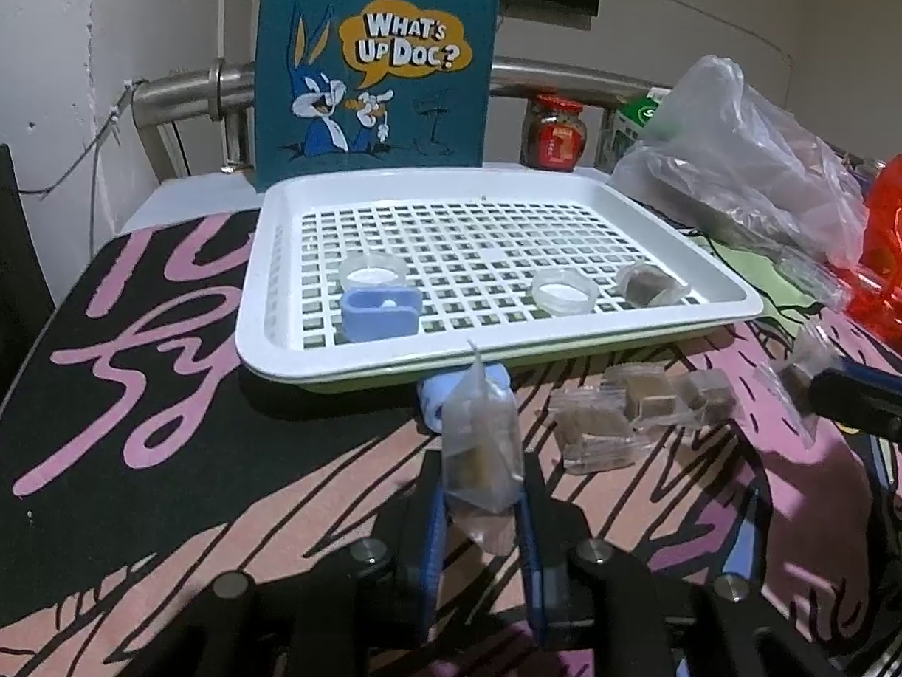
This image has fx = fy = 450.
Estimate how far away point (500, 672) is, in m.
0.117
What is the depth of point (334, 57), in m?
0.385
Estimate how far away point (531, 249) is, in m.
0.331
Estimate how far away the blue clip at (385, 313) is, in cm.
22.2
